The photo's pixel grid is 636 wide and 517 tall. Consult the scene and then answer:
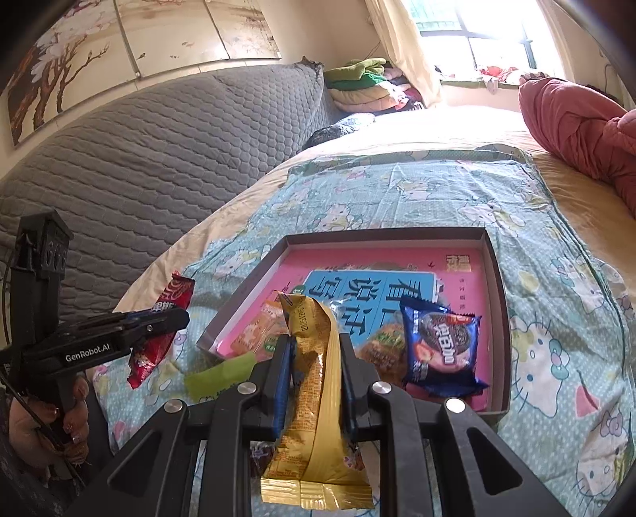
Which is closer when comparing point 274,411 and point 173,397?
point 274,411

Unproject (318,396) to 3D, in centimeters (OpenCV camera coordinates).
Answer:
(0.1, 4.4, 8.4)

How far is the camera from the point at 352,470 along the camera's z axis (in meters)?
0.062

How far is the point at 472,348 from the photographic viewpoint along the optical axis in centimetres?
13.2

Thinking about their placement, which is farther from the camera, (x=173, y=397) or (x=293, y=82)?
(x=293, y=82)

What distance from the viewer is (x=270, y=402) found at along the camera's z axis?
72 mm

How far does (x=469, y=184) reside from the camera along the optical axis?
386 millimetres

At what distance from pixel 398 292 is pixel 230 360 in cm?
18.4

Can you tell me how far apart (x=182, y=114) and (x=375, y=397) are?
95.4cm

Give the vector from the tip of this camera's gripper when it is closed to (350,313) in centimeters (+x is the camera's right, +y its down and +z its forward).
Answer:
(3.6, 0.1, 12.6)

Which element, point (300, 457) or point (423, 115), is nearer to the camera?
point (300, 457)

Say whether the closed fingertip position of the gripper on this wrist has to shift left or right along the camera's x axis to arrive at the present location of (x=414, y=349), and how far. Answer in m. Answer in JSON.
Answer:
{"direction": "right", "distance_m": 0.064}

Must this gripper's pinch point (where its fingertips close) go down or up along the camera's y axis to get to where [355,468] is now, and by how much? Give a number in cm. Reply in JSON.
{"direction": "down", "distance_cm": 2.7}

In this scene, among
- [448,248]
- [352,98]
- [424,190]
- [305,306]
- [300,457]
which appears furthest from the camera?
[352,98]

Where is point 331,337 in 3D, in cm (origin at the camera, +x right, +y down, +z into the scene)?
(0.7, 2.6, 10.6)

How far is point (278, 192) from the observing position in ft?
2.098

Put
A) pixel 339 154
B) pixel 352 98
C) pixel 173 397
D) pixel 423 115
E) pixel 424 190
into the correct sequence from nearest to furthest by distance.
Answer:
1. pixel 173 397
2. pixel 424 190
3. pixel 339 154
4. pixel 423 115
5. pixel 352 98

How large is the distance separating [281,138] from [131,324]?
44.20 inches

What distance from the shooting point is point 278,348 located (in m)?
0.105

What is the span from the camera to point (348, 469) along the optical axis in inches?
2.46

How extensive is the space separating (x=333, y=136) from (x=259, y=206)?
2.462 feet

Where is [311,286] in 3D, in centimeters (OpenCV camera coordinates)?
(-0.4, 1.0, 31.4)

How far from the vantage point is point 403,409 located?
6.5cm

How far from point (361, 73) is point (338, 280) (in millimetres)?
1778

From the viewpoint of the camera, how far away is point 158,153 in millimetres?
572

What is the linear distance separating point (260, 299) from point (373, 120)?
1357 millimetres

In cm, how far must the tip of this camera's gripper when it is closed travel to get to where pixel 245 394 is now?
6.1
